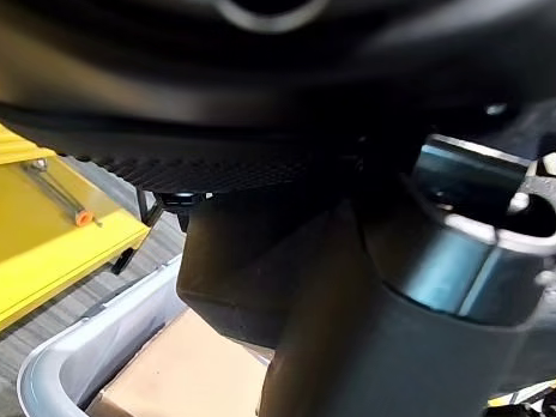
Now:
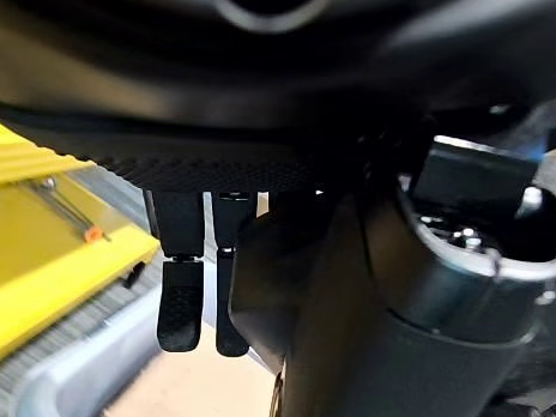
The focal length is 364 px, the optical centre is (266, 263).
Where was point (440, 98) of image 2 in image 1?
on the gripper
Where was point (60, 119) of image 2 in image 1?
on the gripper
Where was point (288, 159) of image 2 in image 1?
on the gripper
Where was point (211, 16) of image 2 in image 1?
on the gripper
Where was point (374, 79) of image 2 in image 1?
on the gripper
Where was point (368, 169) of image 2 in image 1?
on the gripper
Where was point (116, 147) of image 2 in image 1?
on the gripper
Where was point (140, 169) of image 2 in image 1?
on the gripper
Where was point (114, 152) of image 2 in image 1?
on the gripper
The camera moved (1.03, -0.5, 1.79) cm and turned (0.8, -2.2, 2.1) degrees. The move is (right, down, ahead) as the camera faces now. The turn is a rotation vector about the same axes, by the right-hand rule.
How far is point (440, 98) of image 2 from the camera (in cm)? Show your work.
In image 1: it moves with the camera, so can't triangulate
Estimated depth ≈ 5.1 cm
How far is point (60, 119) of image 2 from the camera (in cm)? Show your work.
In image 1: it moves with the camera, so can't triangulate
Estimated depth ≈ 5.8 cm
